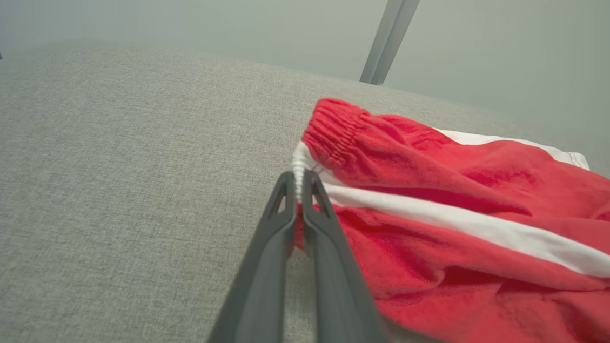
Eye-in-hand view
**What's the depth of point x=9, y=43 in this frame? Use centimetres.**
About 52.5 cm.

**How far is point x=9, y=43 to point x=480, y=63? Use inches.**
approx 43.4 in

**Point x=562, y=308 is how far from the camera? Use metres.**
Depth: 0.142 m.

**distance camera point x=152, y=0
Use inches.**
Looks like 19.9 in.

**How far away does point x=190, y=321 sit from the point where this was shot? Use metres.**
Roughly 0.115 m from the viewpoint.

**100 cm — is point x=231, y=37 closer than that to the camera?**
Yep.

